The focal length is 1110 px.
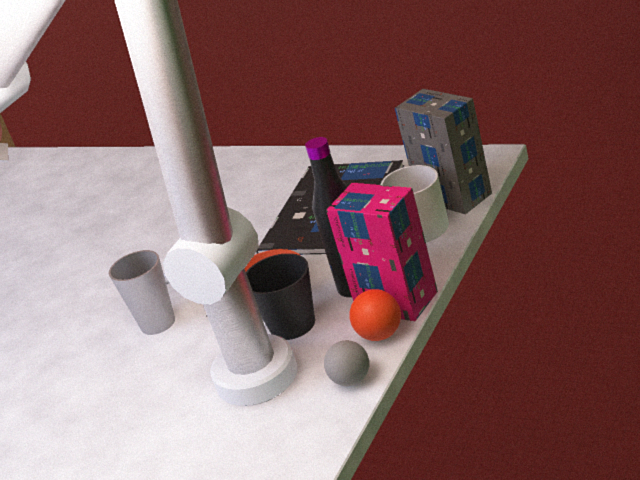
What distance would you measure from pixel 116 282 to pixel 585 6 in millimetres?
3436

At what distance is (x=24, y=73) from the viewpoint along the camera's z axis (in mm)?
1247

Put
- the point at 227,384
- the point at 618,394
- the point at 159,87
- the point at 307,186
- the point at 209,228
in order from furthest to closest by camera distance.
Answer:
1. the point at 618,394
2. the point at 307,186
3. the point at 227,384
4. the point at 209,228
5. the point at 159,87

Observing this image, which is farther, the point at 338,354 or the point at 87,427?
the point at 87,427

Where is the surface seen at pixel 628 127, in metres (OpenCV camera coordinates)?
(1.007, -0.367, 3.628)

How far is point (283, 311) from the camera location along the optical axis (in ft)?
4.805

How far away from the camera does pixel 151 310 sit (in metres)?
1.568

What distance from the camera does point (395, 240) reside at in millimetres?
1397

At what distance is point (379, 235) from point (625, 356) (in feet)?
4.910

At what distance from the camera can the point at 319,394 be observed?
4.549 feet

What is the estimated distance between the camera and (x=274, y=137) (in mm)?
4247

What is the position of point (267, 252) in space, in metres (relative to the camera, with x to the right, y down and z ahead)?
(-0.078, 0.019, 1.652)

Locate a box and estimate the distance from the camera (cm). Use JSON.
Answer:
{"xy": [383, 245], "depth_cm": 140.9}

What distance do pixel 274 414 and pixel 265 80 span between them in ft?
11.433

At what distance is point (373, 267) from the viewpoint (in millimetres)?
1443

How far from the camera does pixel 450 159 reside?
63.19 inches

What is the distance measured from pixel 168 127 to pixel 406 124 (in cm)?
52.0

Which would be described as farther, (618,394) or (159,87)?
(618,394)
